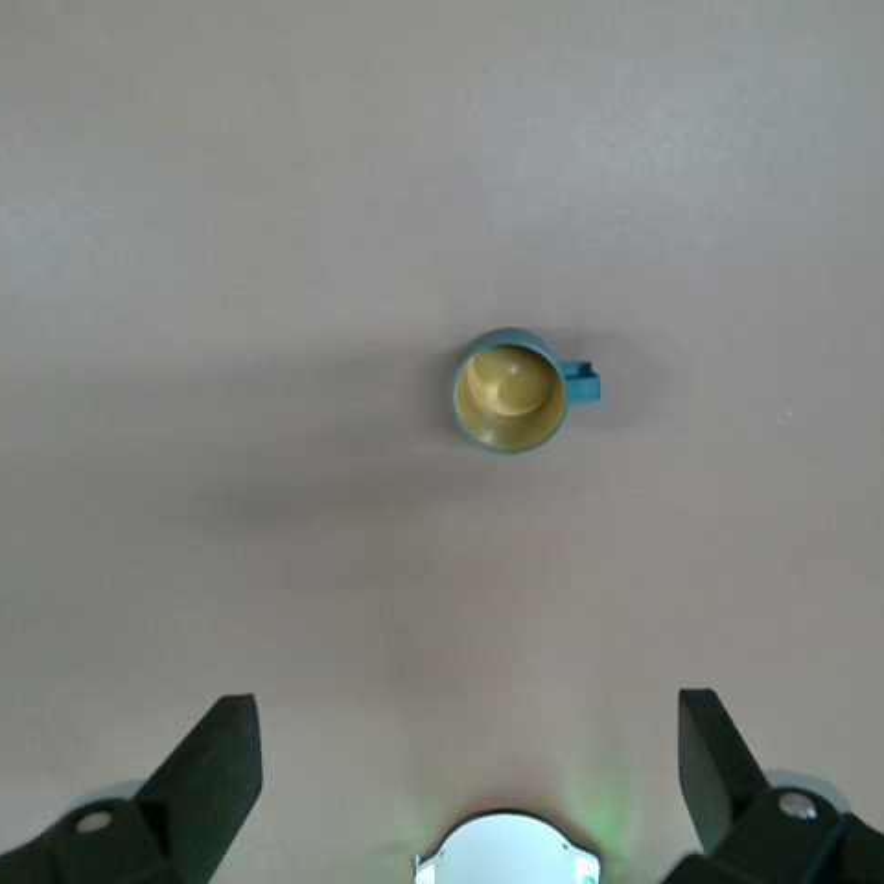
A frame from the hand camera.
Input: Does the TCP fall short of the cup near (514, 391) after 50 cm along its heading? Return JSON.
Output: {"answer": false}
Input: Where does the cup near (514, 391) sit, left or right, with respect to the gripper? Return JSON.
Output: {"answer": "right"}
